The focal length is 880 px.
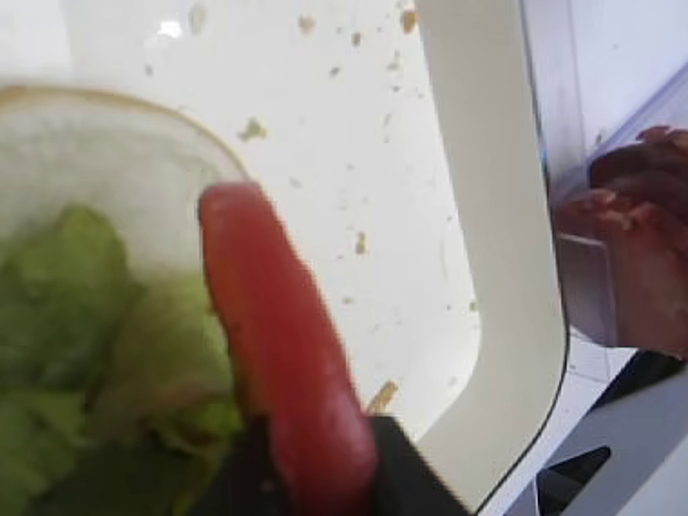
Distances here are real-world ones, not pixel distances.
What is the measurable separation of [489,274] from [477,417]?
4.5cm

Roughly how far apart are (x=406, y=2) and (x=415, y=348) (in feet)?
0.307

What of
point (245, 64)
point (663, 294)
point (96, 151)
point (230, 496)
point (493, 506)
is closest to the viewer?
point (230, 496)

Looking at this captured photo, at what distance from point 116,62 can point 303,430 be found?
9.0 centimetres

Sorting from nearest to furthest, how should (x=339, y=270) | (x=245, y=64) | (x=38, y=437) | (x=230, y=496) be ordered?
(x=230, y=496)
(x=38, y=437)
(x=245, y=64)
(x=339, y=270)

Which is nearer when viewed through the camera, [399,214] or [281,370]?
[281,370]

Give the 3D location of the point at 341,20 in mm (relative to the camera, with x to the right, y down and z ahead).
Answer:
(-1, -53, 198)

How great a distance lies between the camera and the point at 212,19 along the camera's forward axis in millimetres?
173

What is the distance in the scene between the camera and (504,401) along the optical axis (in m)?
0.268

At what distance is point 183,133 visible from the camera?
0.501ft

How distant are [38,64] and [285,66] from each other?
0.056 metres

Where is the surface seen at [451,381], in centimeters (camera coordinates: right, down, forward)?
(3.2, 3.7, 26.7)

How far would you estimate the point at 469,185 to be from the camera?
24.1 cm

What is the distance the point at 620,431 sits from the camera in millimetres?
433

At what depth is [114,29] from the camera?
0.158 m

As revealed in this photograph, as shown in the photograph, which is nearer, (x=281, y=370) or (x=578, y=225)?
(x=281, y=370)

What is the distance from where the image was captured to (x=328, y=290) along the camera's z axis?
21.6cm

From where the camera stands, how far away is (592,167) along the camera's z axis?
0.886 feet

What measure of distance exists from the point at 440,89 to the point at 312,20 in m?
0.047

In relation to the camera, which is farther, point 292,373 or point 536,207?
point 536,207

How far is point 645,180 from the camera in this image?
0.251 metres

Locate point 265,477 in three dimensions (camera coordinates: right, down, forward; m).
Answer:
(-0.009, 0.024, 0.097)

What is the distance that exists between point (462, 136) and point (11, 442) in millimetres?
151
